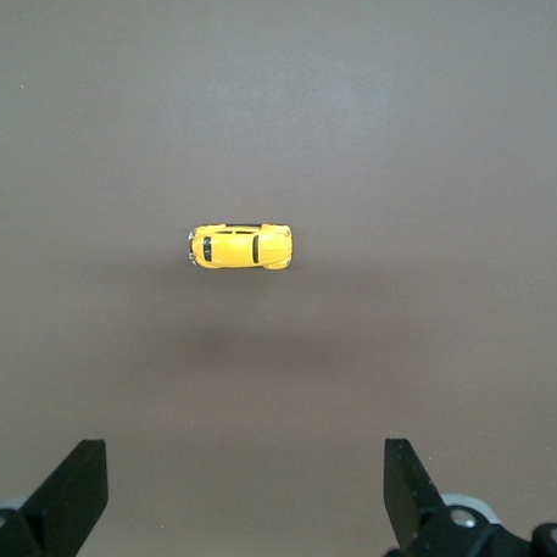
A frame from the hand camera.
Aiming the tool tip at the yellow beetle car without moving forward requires 5.0 cm left and 5.9 cm up.
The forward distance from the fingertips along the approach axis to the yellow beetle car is 32.3 cm.
